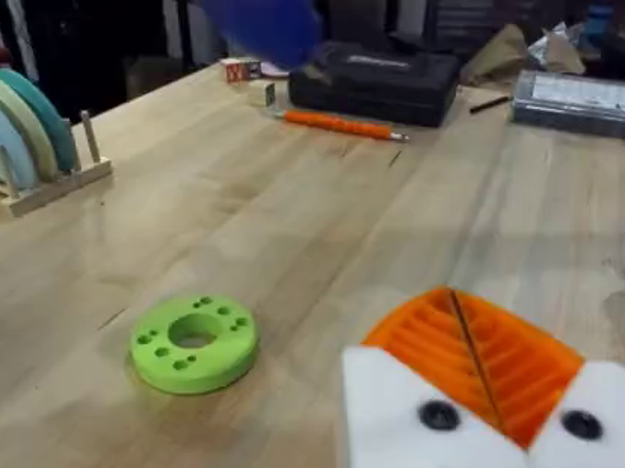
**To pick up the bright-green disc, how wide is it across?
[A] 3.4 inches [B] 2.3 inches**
A

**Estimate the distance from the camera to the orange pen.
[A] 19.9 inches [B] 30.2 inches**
B

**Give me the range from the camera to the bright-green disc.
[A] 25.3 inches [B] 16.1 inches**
B

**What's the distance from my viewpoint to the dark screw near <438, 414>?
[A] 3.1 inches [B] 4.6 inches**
B

